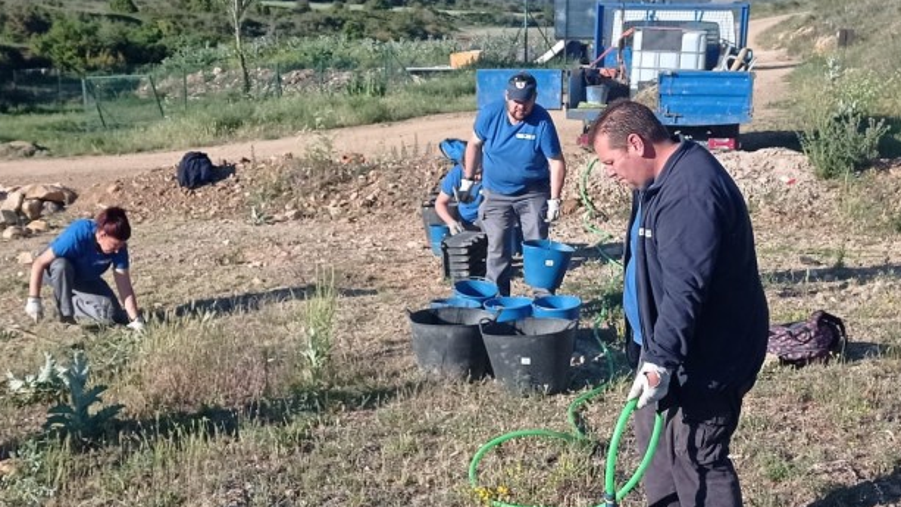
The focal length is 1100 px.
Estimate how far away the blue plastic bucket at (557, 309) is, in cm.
647.3
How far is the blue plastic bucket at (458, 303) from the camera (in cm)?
652.0
